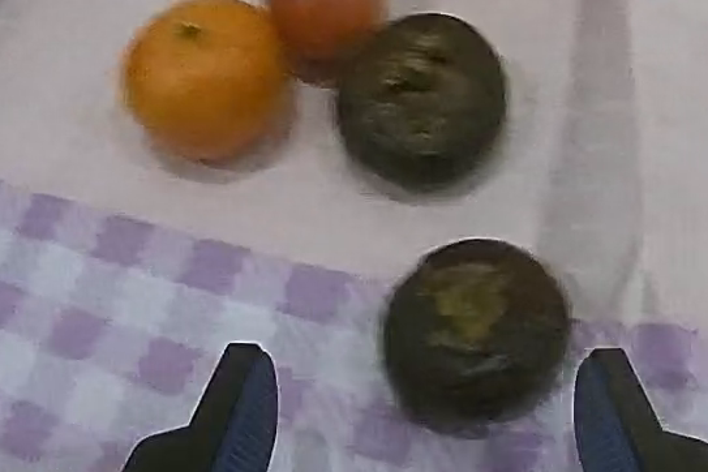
Q: Moving sideways at a steady speed, the dark wrinkled fruit at <476, 329> would exit the picture slowest by heading which way, right or left?
A: Left
Q: With sorted(objs, key=lambda o: -o.x), would the dark wrinkled fruit at <476, 329> appear after or before a detection at the image's centre column?
A: Before
